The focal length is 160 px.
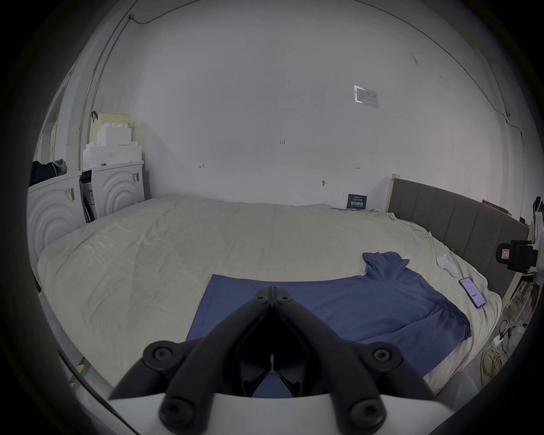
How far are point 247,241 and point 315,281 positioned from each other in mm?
285

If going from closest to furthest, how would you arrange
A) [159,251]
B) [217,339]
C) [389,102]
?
[217,339]
[159,251]
[389,102]

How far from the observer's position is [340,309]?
307 millimetres

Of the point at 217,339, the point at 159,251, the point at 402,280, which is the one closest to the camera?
the point at 217,339

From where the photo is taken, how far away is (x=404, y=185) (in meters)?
0.886

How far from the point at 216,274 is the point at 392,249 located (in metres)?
0.660

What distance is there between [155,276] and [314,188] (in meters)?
1.130

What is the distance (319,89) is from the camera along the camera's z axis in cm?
93.7

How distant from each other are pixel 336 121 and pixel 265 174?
2.288 ft

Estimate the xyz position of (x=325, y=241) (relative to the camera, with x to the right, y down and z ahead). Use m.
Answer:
(0.209, 0.093, 0.614)

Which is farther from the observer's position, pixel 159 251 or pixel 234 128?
pixel 234 128

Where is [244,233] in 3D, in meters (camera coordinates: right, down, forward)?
(-0.115, 0.062, 0.637)

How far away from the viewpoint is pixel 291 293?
0.355 meters

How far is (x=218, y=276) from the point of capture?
39.1 cm

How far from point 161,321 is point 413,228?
3.824ft

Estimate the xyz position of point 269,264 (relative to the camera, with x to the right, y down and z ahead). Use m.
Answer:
(-0.009, 0.136, 0.461)

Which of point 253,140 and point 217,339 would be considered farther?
point 253,140

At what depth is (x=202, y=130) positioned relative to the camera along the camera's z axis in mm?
1093

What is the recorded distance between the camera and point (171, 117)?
1054 millimetres

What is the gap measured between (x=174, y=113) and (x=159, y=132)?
23.5cm

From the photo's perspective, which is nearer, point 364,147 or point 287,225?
point 287,225

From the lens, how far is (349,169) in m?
1.124

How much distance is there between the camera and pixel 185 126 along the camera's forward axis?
1.083m
